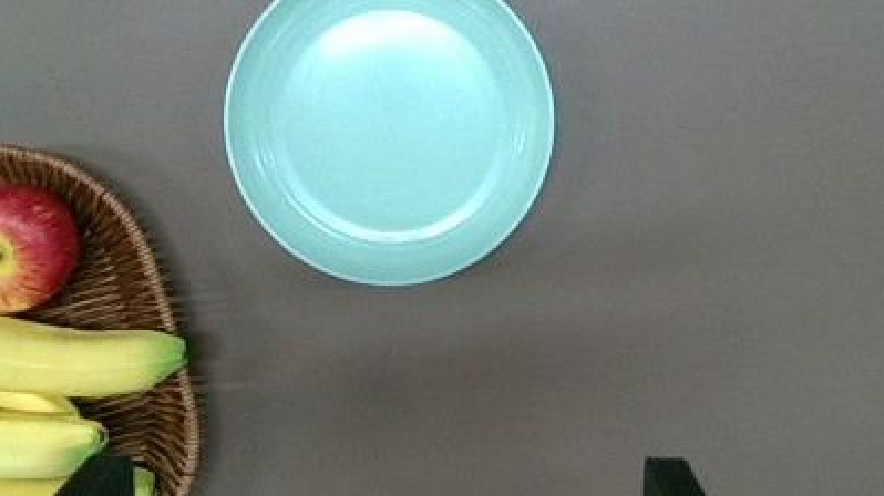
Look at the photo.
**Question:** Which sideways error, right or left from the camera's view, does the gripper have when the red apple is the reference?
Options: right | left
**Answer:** right

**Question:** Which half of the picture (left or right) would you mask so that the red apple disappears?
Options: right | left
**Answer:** left

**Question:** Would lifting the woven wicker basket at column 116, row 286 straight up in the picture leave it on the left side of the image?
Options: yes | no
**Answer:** yes

